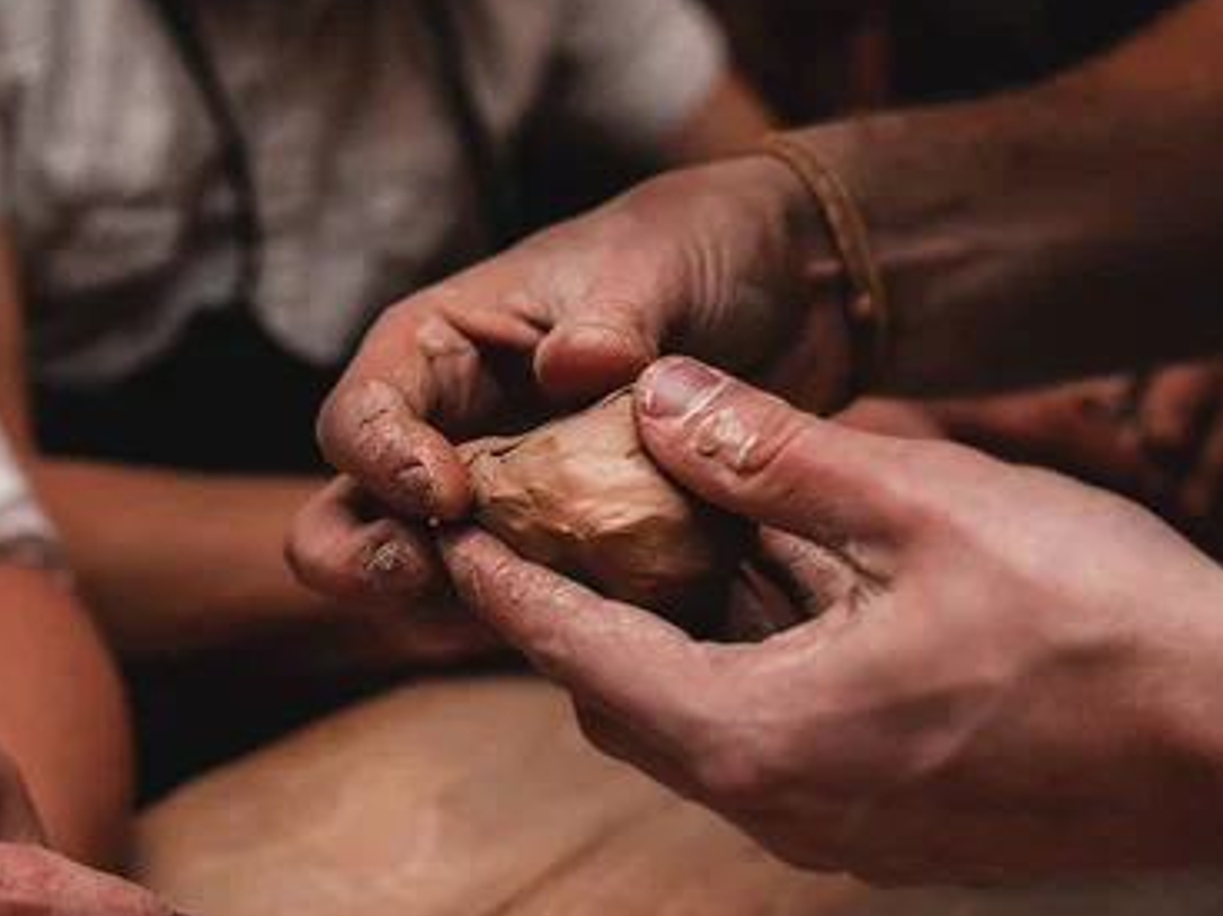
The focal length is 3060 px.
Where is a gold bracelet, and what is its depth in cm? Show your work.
Pixel: (851, 261)
Edges: (804, 141), (878, 374)
Apparent size = √((878 − 804)² + (374 − 141)²) = 244 px
Real size ≈ 6.1 cm
Distance from the camera = focal length × real size ÷ apparent size = 3060 × 6.1 ÷ 244 = 76.5 cm
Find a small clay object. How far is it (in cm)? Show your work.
Pixel: (608, 511)
Edges: (474, 441), (731, 581)
Apparent size = √((731 − 474)² + (581 − 441)²) = 293 px
Real size ≈ 5.9 cm
Distance from the camera = focal length × real size ÷ apparent size = 3060 × 5.9 ÷ 293 = 61.6 cm
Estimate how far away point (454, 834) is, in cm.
76.9
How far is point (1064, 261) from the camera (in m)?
0.79
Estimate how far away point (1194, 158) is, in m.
0.80
